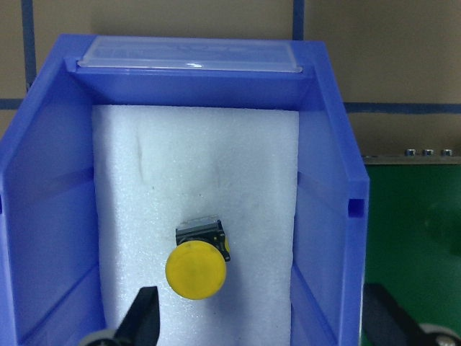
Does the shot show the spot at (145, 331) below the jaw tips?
Yes.

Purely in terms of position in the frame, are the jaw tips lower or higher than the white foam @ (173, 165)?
Lower.

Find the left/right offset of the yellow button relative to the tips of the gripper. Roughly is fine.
35 mm to the left.

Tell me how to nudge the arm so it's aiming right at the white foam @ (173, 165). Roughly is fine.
62 mm to the left, 51 mm up.

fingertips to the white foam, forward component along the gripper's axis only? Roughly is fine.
About 125 mm.

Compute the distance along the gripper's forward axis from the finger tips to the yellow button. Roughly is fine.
About 49 mm.

